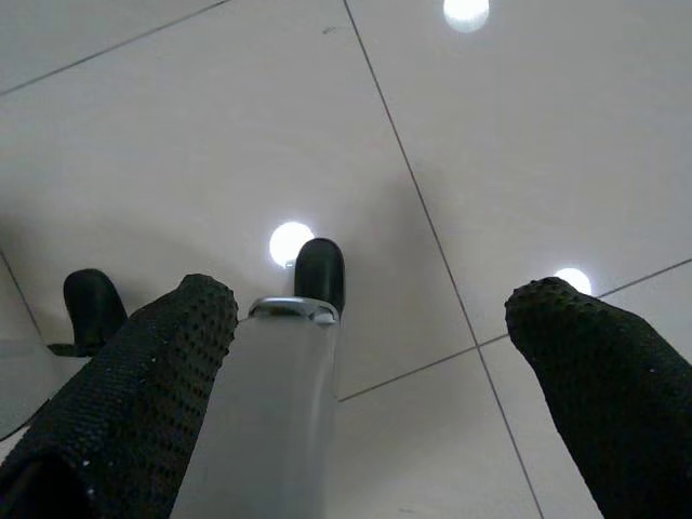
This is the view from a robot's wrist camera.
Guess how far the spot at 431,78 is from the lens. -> Looks like 57.6 cm.
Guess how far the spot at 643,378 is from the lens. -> Looks like 6.5 cm.
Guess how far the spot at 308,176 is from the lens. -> Looks like 58.5 cm.
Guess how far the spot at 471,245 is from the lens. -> Looks like 59.6 cm.
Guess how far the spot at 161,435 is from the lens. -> Looks like 6.7 cm.
